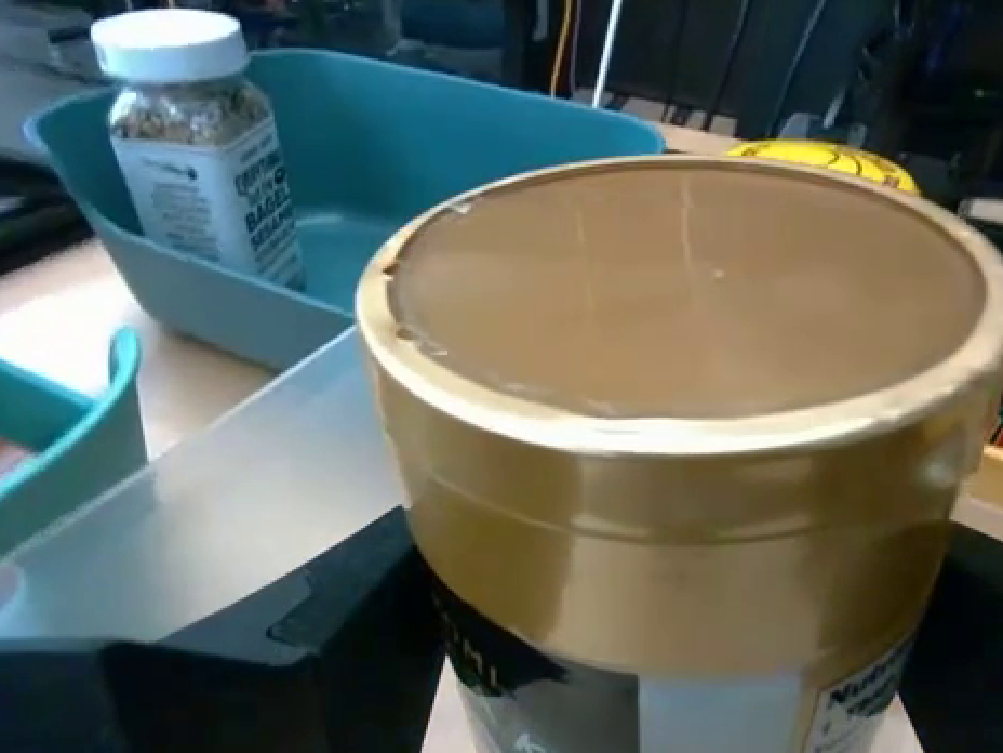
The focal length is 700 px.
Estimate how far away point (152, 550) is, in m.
0.142
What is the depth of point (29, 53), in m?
3.253
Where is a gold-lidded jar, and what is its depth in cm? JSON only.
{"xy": [688, 433], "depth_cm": 4.8}
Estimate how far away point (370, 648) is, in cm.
6.8
